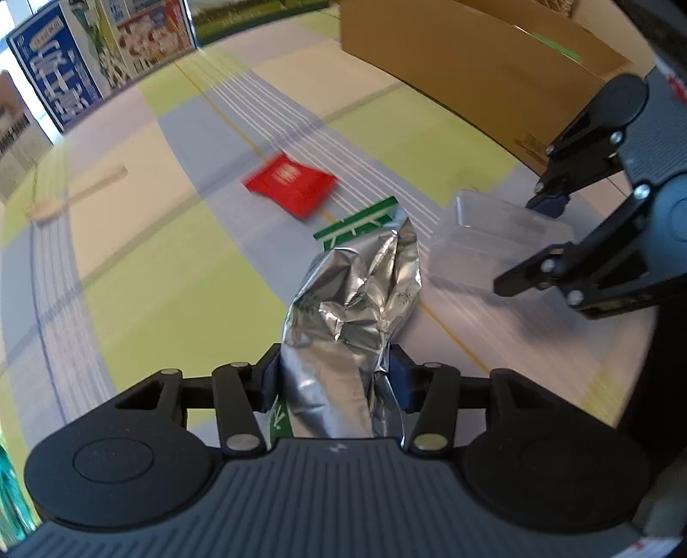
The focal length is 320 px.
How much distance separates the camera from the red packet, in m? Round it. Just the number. 0.24
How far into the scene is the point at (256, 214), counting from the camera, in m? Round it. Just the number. 0.25
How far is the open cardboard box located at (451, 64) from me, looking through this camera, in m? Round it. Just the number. 0.27
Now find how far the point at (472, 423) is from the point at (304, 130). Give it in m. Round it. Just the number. 0.29
